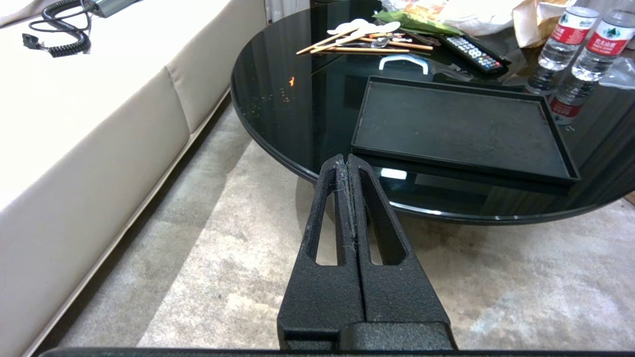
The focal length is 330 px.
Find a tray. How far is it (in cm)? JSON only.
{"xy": [477, 129], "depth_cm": 61.2}
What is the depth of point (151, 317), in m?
0.841
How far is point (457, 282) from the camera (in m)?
0.884
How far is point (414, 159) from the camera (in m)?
0.556
